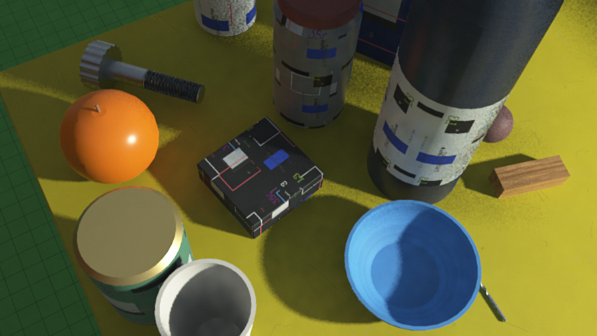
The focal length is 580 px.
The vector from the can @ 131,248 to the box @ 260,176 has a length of 0.154 meters.
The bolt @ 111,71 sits 0.561 meters from the camera.
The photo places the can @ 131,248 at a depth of 0.390 meters.
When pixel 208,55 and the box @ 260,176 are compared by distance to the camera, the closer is the box @ 260,176.
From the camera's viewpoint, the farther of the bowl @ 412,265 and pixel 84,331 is pixel 84,331.
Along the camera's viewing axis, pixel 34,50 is 1.532 meters out.
